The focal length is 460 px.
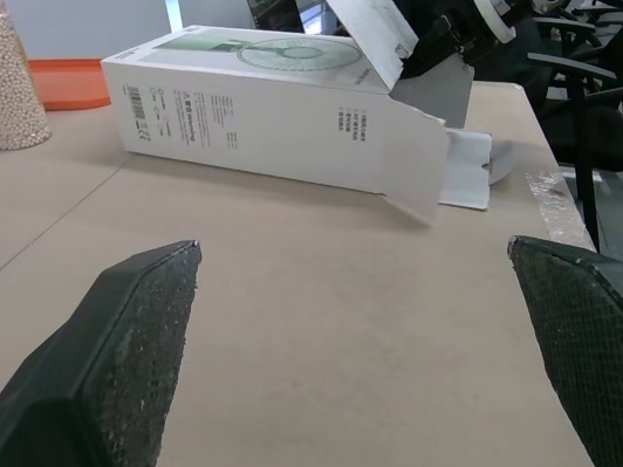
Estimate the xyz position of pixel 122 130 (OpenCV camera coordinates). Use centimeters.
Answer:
(-17.2, -9.4, 42.4)

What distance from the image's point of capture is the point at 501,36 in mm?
344

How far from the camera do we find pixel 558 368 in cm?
8.1

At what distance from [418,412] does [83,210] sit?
0.983 feet

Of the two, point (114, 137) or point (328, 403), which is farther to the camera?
point (114, 137)

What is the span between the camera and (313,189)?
399 millimetres

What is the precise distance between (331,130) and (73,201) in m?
0.220

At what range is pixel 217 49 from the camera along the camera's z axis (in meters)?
0.421

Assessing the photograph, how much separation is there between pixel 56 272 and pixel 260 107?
0.190 metres

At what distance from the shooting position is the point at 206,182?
0.403 meters

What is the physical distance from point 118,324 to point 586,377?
72mm

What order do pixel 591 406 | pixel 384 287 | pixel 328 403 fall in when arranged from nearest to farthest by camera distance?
pixel 591 406 → pixel 328 403 → pixel 384 287

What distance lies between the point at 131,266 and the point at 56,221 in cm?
32.8

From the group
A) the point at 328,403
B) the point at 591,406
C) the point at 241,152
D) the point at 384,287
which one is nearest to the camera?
the point at 591,406

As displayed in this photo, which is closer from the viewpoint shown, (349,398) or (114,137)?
(349,398)

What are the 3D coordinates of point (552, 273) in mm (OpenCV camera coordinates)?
(44, 7, 83)

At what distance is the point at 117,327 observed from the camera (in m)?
0.065

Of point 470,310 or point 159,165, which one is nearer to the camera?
point 470,310

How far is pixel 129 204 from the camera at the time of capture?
1.248 feet

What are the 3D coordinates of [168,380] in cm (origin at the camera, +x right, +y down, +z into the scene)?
(-2.5, 2.5, 8.0)

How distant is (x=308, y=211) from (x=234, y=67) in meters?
0.132

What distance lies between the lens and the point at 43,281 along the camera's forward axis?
300 mm

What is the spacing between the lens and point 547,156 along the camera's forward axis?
0.449 meters
